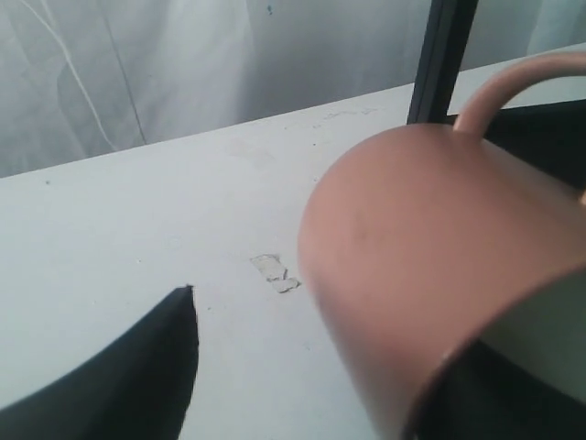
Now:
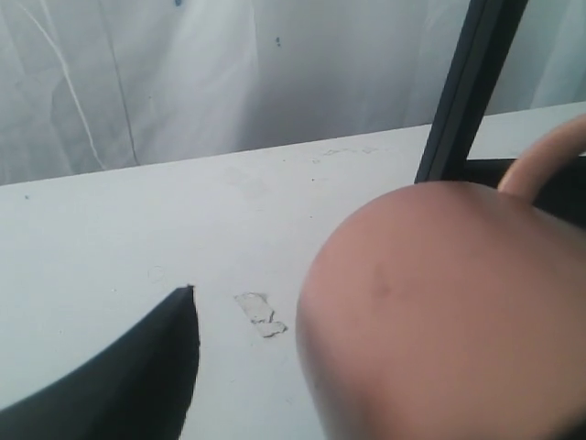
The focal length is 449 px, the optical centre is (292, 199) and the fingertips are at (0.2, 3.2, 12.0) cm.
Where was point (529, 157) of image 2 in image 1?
[477, 98]
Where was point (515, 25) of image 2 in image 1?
out of view
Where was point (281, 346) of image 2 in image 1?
[296, 299]
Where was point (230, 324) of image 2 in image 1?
[247, 284]
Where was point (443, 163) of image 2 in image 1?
[428, 111]
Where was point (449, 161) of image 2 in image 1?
[432, 109]
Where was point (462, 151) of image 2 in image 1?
[444, 101]
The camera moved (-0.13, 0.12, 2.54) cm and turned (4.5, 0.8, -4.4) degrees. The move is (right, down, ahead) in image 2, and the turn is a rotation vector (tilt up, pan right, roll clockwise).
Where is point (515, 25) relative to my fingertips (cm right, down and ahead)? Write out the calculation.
Match in image 1: out of view, so can't triangulate
Depth ≈ 17.1 cm
Right of the camera = (x − centre x) × depth / focal length = (515 − 292) × 17.1 / 449 = 8.5 cm
Down from the camera = (y − centre y) × depth / focal length = (25 − 199) × 17.1 / 449 = -6.6 cm
Offset = (right, down, depth) − fingertips = (8.5, -6.6, 17.1) − (0.2, 3.2, 12.0) = (8.3, -9.8, 5.1) cm
Between the fingers? no
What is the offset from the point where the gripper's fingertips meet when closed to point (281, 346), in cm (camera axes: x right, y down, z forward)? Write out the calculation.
Match in image 1: (296, 299)
Lens distortion: small, but the point shifts too little to triangulate reliably
Depth ≈ 35.5 cm
Right of the camera = (x − centre x) × depth / focal length = (281 − 292) × 35.5 / 449 = -0.9 cm
Down from the camera = (y − centre y) × depth / focal length = (346 − 199) × 35.5 / 449 = 11.6 cm
Offset = (right, down, depth) − fingertips = (-0.9, 11.6, 35.5) − (0.2, 3.2, 12.0) = (-1.1, 8.4, 23.5) cm
Between the fingers? no
